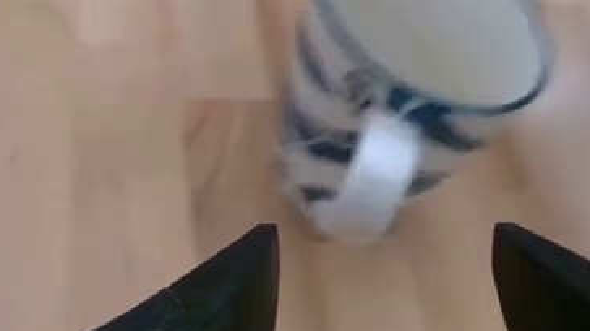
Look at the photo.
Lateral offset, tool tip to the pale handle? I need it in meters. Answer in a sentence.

I need to move sideways to line up with the pale handle, and the move is 0.007m to the left.

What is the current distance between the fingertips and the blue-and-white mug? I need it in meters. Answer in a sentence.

Measured at the fingertips, my distance to the blue-and-white mug is 0.057m.

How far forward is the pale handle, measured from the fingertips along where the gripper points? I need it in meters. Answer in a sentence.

Along the gripper's pointing direction, the pale handle lies ahead of the fingertips by 0.044m.

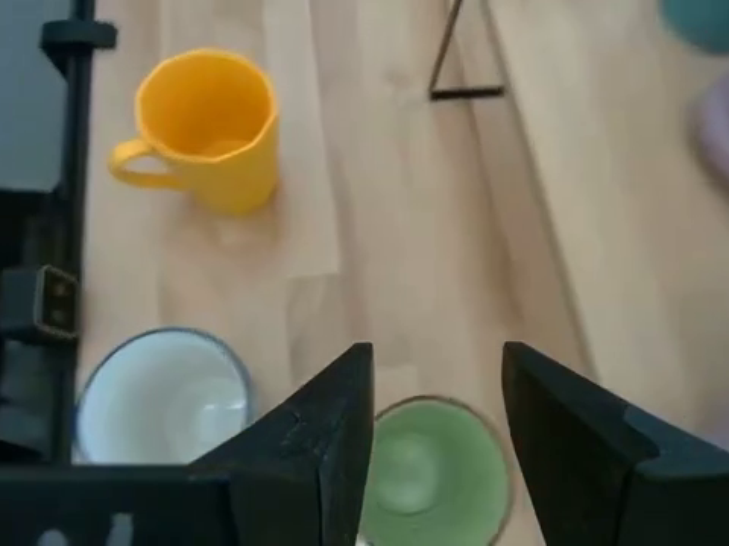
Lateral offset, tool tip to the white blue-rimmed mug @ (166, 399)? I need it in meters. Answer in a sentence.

I need to move sideways to line up with the white blue-rimmed mug @ (166, 399), and the move is 0.165m to the left.

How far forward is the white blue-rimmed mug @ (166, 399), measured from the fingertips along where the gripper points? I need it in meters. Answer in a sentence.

Along the gripper's pointing direction, the white blue-rimmed mug @ (166, 399) lies ahead of the fingertips by 0.183m.

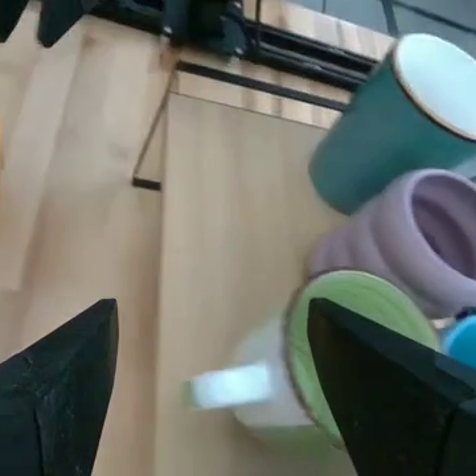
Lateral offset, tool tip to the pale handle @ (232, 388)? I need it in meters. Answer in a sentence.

I need to move sideways to line up with the pale handle @ (232, 388), and the move is 0.013m to the right.

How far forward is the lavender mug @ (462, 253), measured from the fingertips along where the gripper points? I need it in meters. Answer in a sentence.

Along the gripper's pointing direction, the lavender mug lies ahead of the fingertips by 0.156m.

